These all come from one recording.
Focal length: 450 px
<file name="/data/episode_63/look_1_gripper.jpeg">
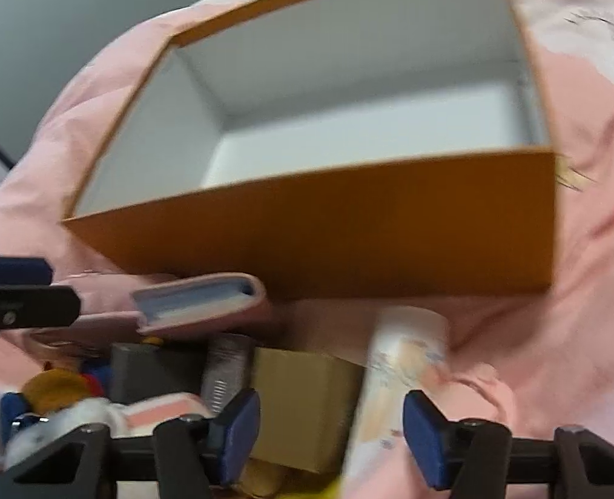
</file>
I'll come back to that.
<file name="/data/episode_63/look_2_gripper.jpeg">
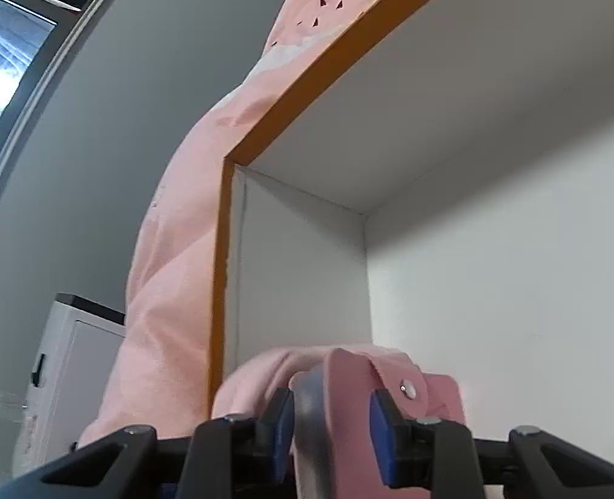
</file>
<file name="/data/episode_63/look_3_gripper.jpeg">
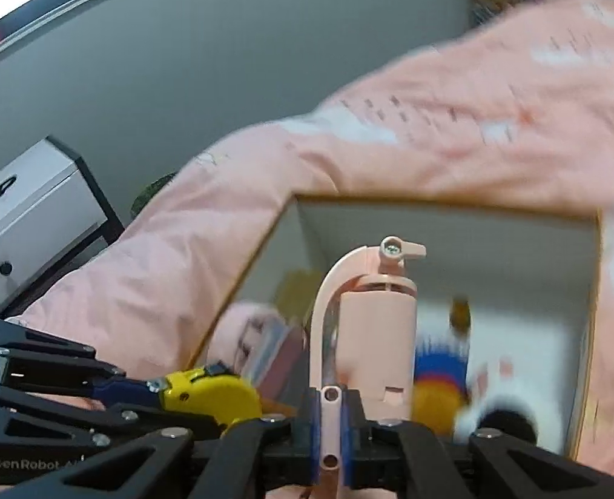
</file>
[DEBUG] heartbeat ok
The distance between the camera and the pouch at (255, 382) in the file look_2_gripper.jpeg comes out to 17 cm.
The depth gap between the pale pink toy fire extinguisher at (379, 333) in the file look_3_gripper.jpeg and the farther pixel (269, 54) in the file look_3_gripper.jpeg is 142 cm.
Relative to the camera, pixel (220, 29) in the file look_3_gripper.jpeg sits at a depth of 143 cm.
